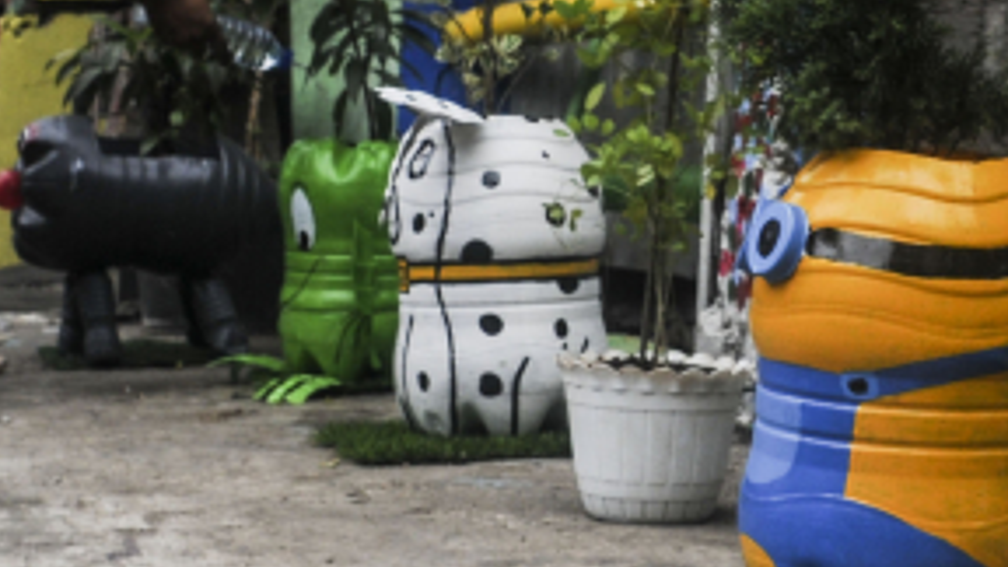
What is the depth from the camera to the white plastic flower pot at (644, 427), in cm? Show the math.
Opposite edges: (562, 379), (752, 379)
Actual span parallel to the image plane ≈ 30.9 cm
Span in pixels = 752 − 562 = 190 px
Focal length ≈ 2220 px
Distance from the camera = focal length × actual span / span in pixels = 2220 × 30.9 / 190 = 361.0 cm
